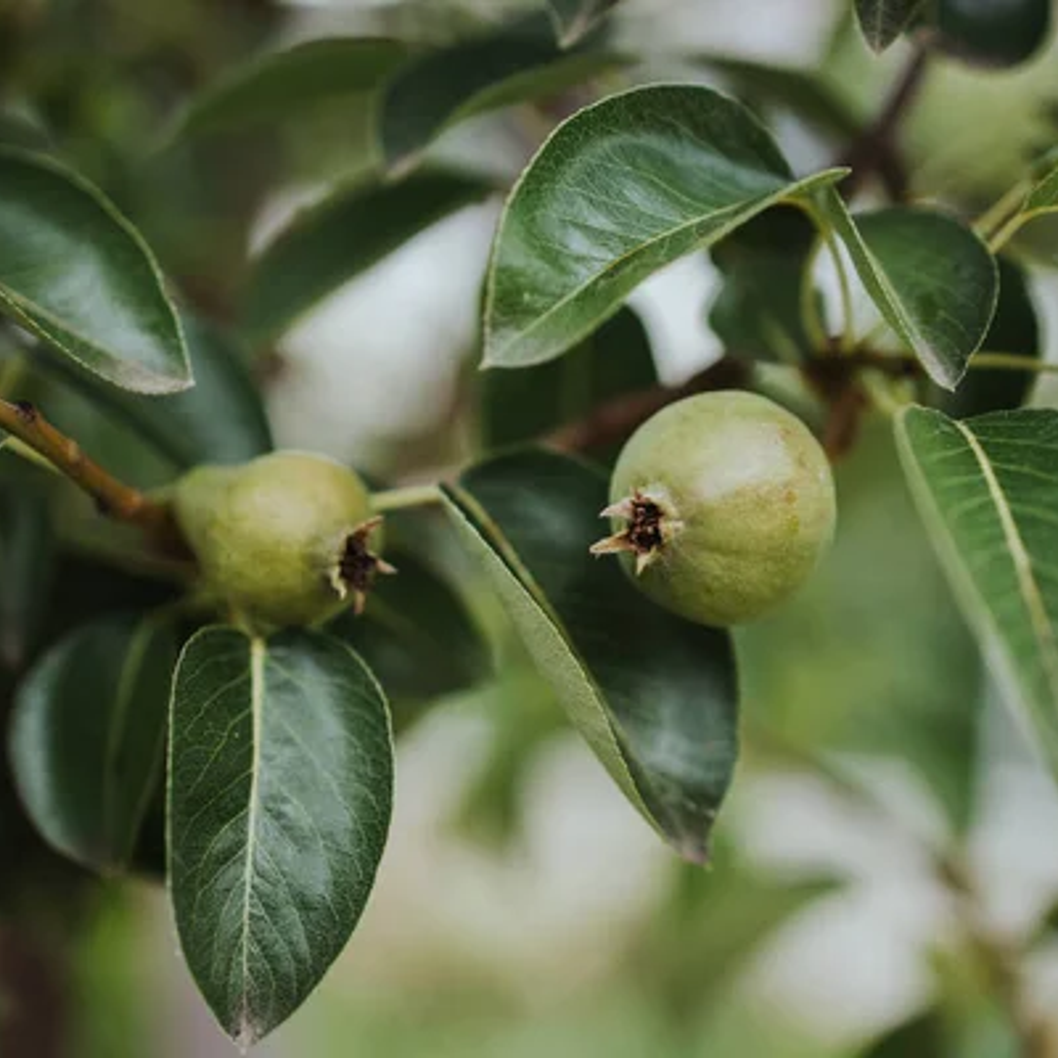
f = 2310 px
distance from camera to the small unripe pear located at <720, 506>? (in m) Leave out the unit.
0.303

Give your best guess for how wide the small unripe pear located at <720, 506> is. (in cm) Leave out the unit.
3.0

